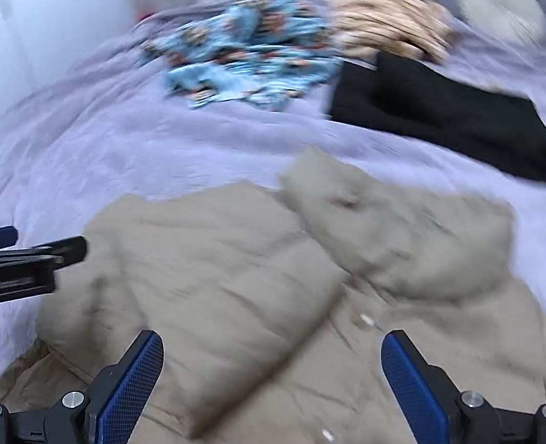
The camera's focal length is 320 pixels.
Estimate the camera's range to the point at (x=125, y=296). Use centimetres.
around 24.5 centimetres
Estimate the camera's range to the point at (x=505, y=269). Use centimetres.
around 22.0 centimetres
Estimate the camera's range to the point at (x=7, y=262). Use centimetres.
around 15.2 centimetres
Estimate the camera's range to the point at (x=501, y=384). Use centimetres.
around 17.9 centimetres
Estimate the camera's range to the point at (x=131, y=230). Use centimetres.
around 28.6 centimetres
Estimate the camera's range to the point at (x=349, y=342). Use centimetres.
around 22.8 centimetres
